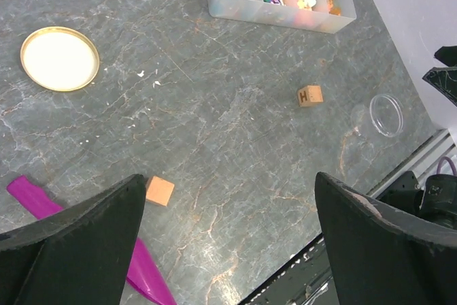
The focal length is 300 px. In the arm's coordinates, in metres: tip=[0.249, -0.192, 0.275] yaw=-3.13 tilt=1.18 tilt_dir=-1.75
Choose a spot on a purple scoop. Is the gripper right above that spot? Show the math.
Purple scoop: at (144, 279)
Going straight down, the gripper lands at: (145, 204)
Gap right in the image ~ 0.000 m
Gap up in the image ~ -0.086 m
Image right, in the arm's axes = (cos(yaw), sin(yaw)) = (cos(-3.13), sin(-3.13)) = (-1.000, -0.012)
Image up, in the arm's axes = (-sin(yaw), cos(yaw)) = (0.012, -1.000)
Move = gap right * image right + gap up * image up = 0.000 * (-1.000, -0.012) + (-0.086) * (0.012, -1.000) = (-0.001, 0.086) m
Target = tip + move = (0.249, -0.192) + (-0.001, 0.086) = (0.248, -0.106) m
Length of the move = sqrt((-0.001)**2 + 0.086**2) = 0.086 m
Lined up (within 0.02 m)? 0.086 >= 0.02, so no
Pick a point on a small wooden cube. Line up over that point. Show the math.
Small wooden cube: at (311, 99)
Going straight down, the gripper lands at: (145, 204)
Gap right in the image ~ 0.261 m
Gap up in the image ~ 0.181 m
Image right, in the arm's axes = (cos(yaw), sin(yaw)) = (cos(-3.13), sin(-3.13)) = (-1.000, -0.012)
Image up, in the arm's axes = (-sin(yaw), cos(yaw)) = (0.012, -1.000)
Move = gap right * image right + gap up * image up = 0.261 * (-1.000, -0.012) + 0.181 * (0.012, -1.000) = (-0.259, -0.184) m
Target = tip + move = (0.249, -0.192) + (-0.259, -0.184) = (-0.010, -0.376) m
Length of the move = sqrt((-0.259)**2 + (-0.184)**2) = 0.318 m
Already lined up (within 0.02 m)? 0.318 >= 0.02, so no
